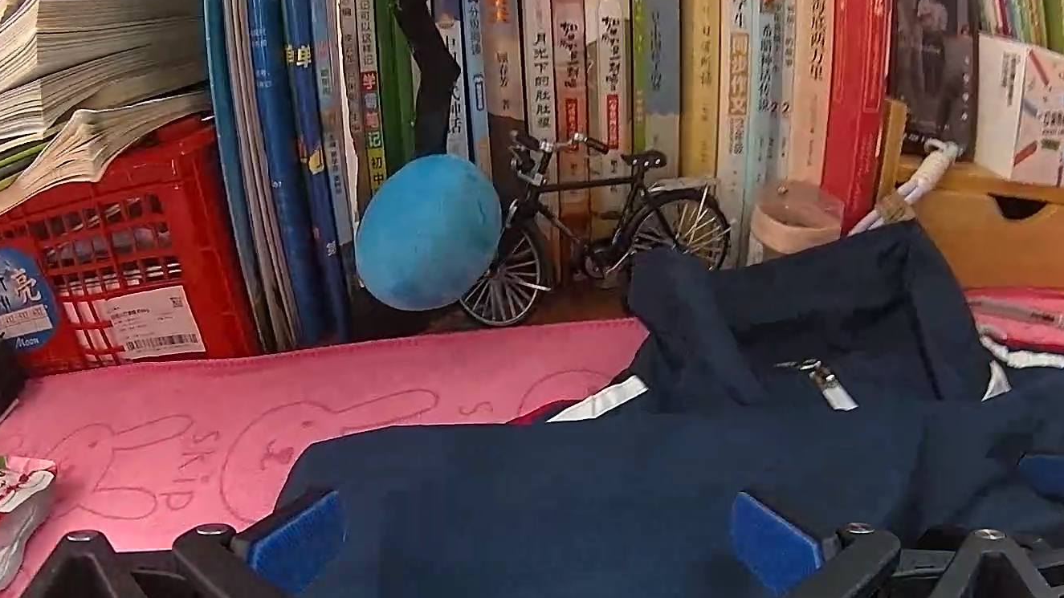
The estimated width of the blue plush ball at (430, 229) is 7.5 cm.
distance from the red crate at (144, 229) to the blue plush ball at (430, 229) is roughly 15.7 cm
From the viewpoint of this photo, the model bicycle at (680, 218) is 32.6 cm away.
